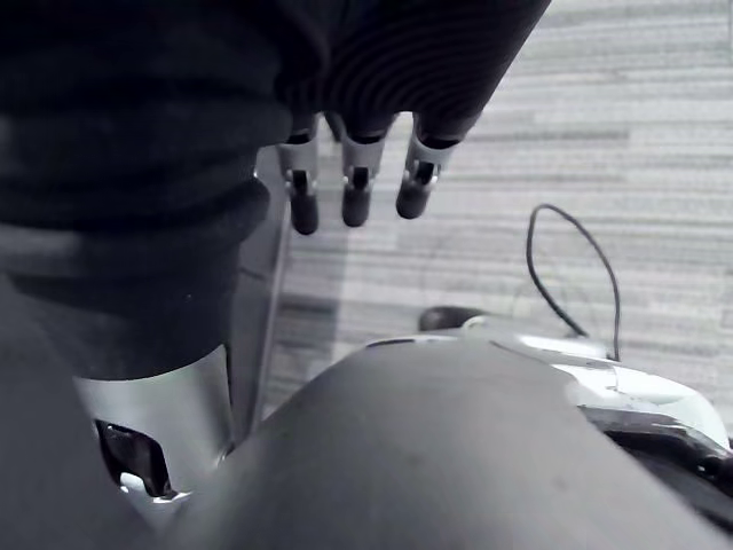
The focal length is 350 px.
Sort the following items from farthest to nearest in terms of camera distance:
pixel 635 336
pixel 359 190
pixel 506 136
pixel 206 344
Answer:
pixel 506 136 > pixel 635 336 > pixel 359 190 > pixel 206 344

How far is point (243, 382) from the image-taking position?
0.58m

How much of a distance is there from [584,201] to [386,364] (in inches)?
22.40

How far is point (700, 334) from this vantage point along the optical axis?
0.47 m

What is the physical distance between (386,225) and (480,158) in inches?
7.66

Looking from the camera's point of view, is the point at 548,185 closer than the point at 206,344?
No

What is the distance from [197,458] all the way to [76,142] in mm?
61

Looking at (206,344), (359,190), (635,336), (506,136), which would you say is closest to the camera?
(206,344)

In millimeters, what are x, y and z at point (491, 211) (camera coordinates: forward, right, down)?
(582, 226, -128)

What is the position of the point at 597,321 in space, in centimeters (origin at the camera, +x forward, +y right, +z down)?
(51.6, 35.7, 5.0)

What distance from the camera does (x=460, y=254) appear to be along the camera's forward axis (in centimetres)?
59.0

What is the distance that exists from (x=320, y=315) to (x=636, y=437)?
52.4 cm

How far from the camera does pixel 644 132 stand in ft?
1.71

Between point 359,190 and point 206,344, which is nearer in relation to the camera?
point 206,344

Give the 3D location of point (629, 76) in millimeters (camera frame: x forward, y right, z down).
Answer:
(535, 423, -329)

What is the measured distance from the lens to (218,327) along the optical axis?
0.213 feet

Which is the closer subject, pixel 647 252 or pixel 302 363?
pixel 647 252

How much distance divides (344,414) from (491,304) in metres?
0.53

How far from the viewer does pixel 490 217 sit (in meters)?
0.58

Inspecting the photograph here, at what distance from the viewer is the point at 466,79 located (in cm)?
7.3

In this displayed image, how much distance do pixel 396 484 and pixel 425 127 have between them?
0.325ft

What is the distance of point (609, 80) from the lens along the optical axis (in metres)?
0.54

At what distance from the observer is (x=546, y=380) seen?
128 mm
